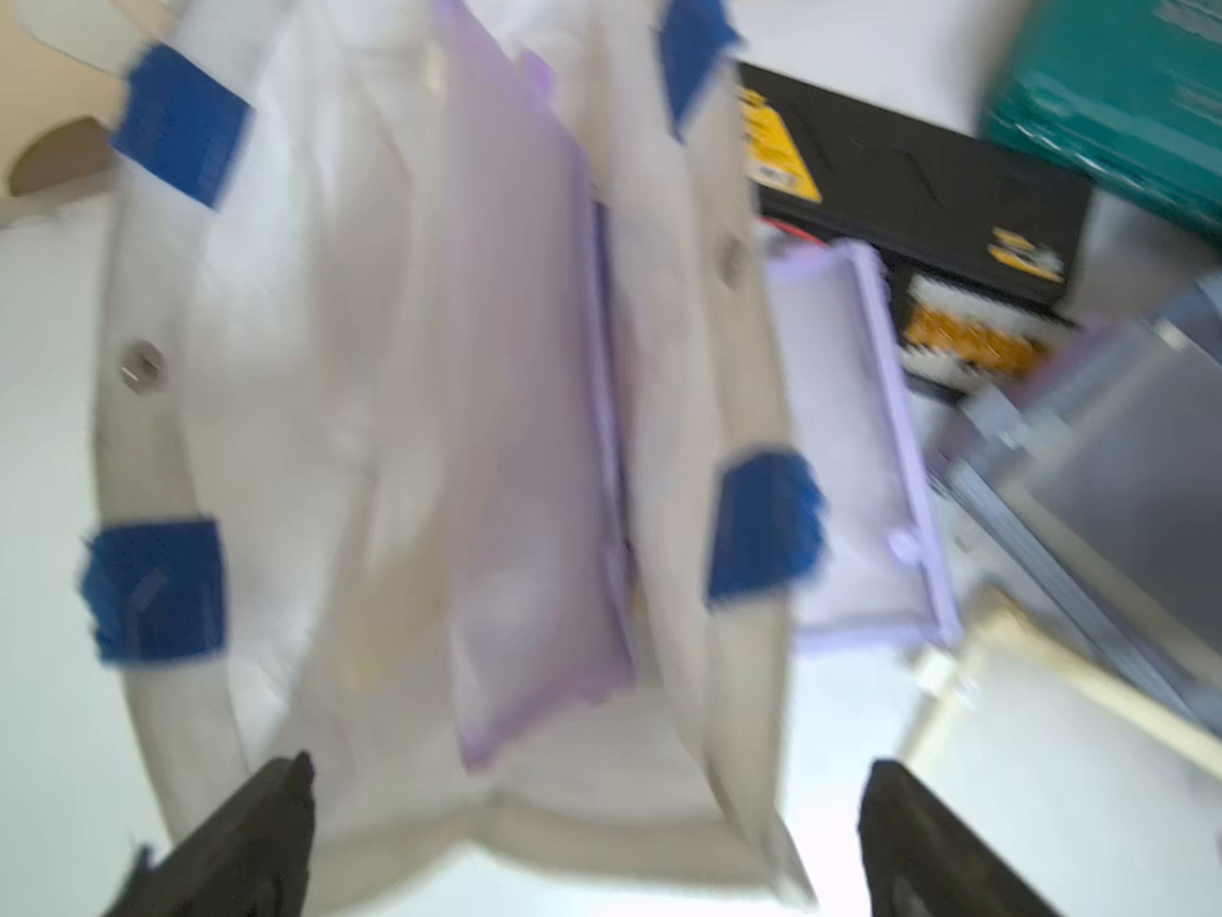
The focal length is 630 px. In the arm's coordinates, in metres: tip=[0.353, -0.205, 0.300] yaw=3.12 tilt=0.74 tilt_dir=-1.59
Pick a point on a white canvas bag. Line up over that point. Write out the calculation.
White canvas bag: pixel (123, 478)
Where the gripper would land: (586, 667)
Error right in the image: about -0.130 m
Error up in the image: about 0.060 m
Image right, in the arm's axes = (cos(yaw), sin(yaw)) = (cos(3.12), sin(3.12)) = (-1.000, 0.022)
Image up, in the arm's axes = (-sin(yaw), cos(yaw)) = (-0.022, -1.000)
Move = error right * image right + error up * image up = -0.130 * (-1.000, 0.022) + 0.060 * (-0.022, -1.000) = (0.129, -0.063) m
Goal = tip + move = (0.353, -0.205) + (0.129, -0.063) = (0.482, -0.268) m
Distance to move = sqrt(0.129^2 + (-0.063)^2) = 0.144 m
Lined up to begin with (within 0.02 m)? 0.144 >= 0.02, so no
